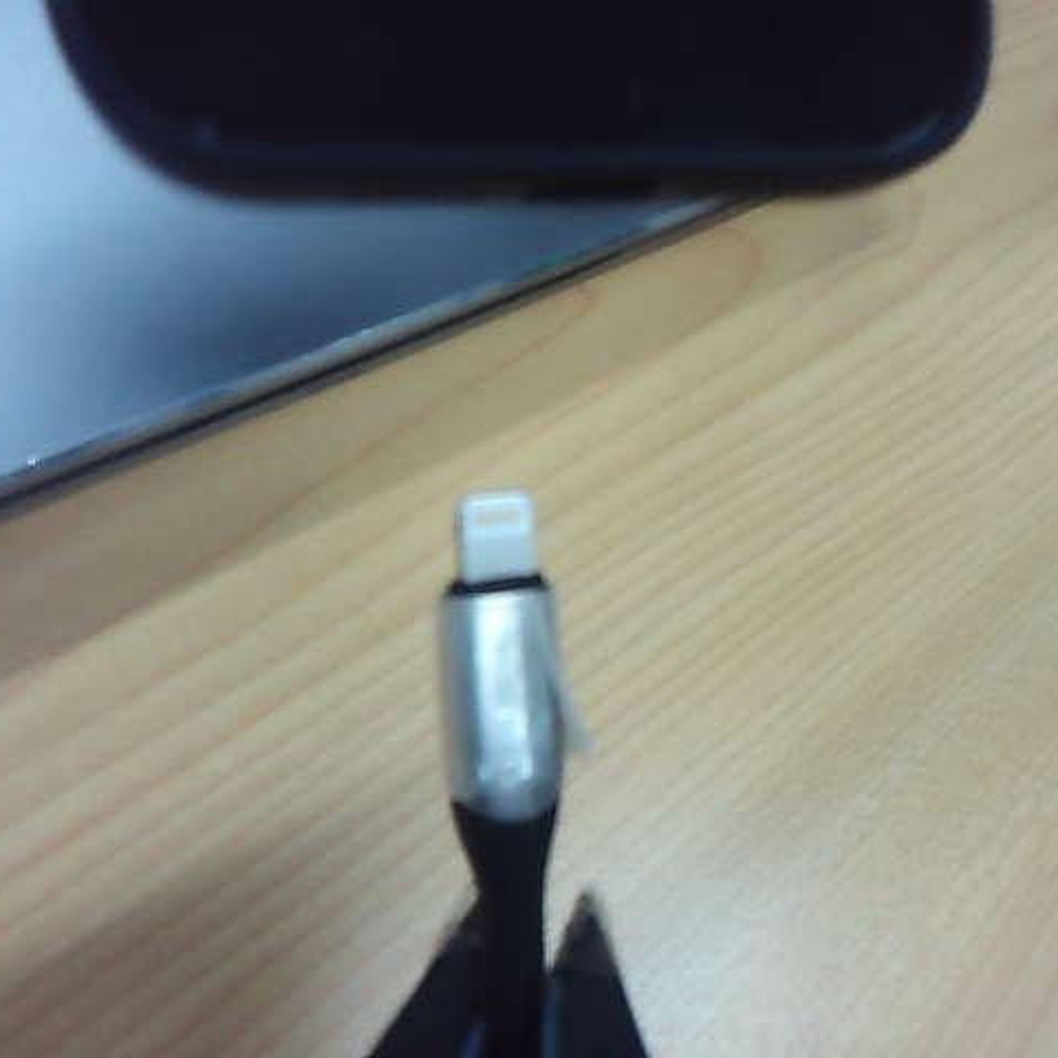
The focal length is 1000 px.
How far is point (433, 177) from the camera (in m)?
0.074
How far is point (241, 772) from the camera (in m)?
0.140
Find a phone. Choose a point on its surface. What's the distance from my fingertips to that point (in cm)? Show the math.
Where the fingertips would meet: pixel (529, 932), depth ≈ 9.5 cm
Phone: pixel (336, 98), depth ≈ 7.0 cm
Ahead = object depth - fingertip depth = 7.0 - 9.5 = -2.5 cm
Right of the fingertips ≈ -1.1 cm
Down from the fingertips ≈ -6.8 cm
Distance = √(ahead² + right² + down²) = √((-2.5)² + (-1.1)² + (-6.8)²) = 7.3 cm
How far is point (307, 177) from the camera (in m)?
0.071
